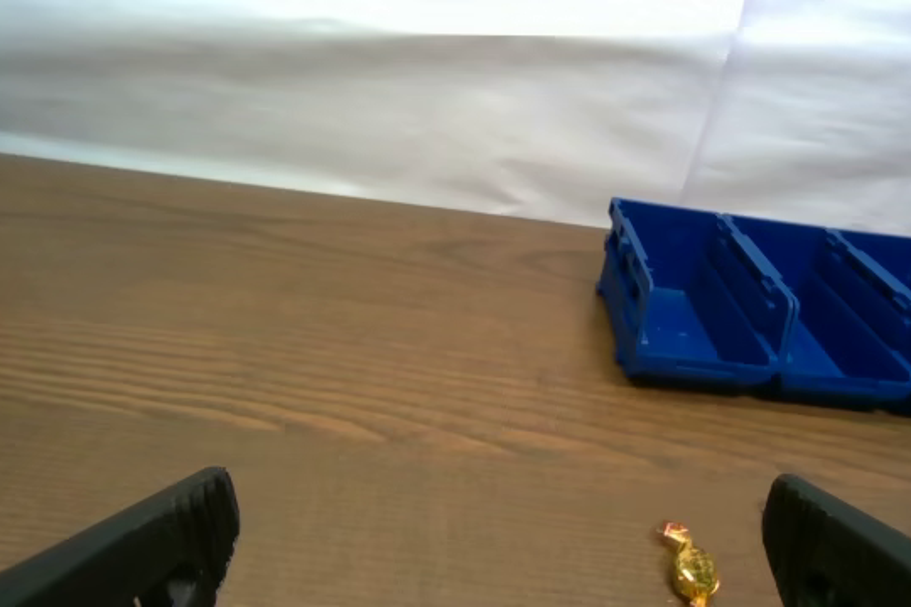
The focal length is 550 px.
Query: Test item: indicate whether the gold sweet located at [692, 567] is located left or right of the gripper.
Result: Right.
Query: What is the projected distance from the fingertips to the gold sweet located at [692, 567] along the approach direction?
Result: 11 cm.
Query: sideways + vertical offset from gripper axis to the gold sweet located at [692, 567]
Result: Right: 9 cm; down: 16 cm.
